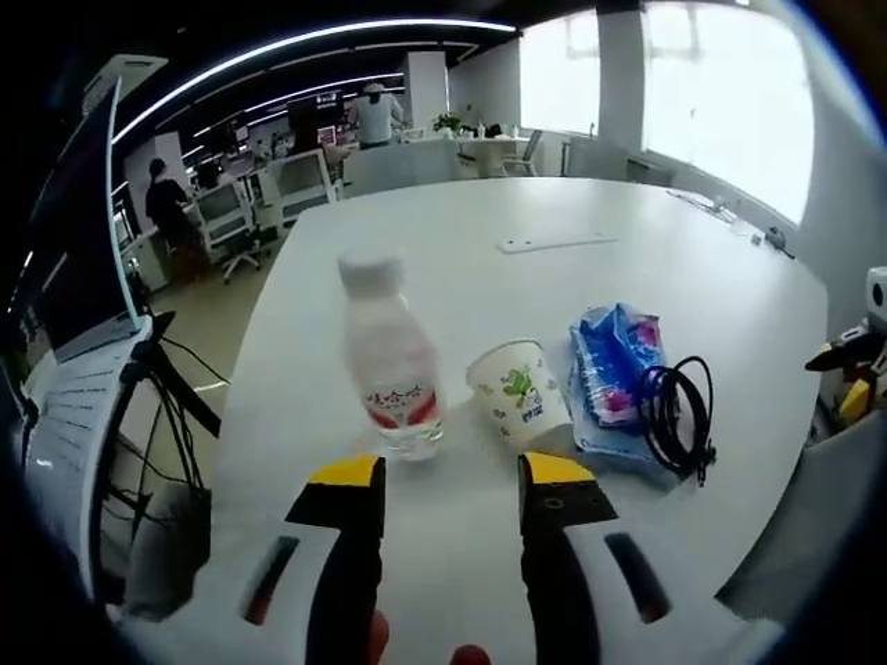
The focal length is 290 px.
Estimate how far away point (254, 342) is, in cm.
35.1
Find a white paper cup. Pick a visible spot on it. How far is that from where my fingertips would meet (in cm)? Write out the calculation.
Where the fingertips would meet: pixel (447, 443), depth ≈ 12.4 cm
White paper cup: pixel (513, 381), depth ≈ 21.8 cm
Forward = object depth - fingertip depth = 21.8 - 12.4 = 9.4 cm
Right of the fingertips ≈ 4.9 cm
Down from the fingertips ≈ -1.2 cm
Total distance = √(forward² + right² + down²) = √(9.4² + 4.9² + (-1.2)²) = 10.7 cm
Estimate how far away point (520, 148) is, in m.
3.095
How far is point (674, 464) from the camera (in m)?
0.172
